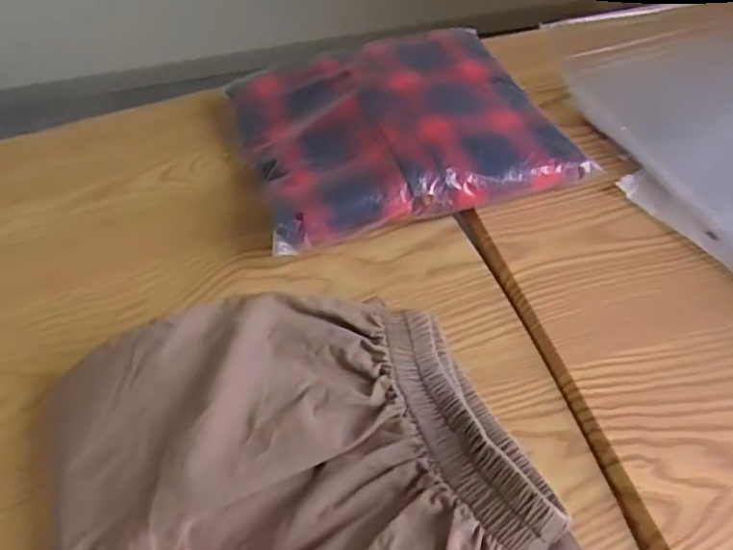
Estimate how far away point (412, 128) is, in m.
0.53
